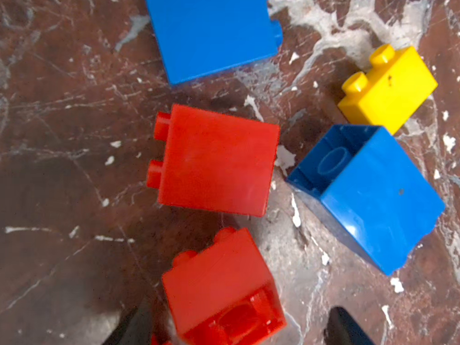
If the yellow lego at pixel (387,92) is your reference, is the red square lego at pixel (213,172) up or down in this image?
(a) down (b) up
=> a
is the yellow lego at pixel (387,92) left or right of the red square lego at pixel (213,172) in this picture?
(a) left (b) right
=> b
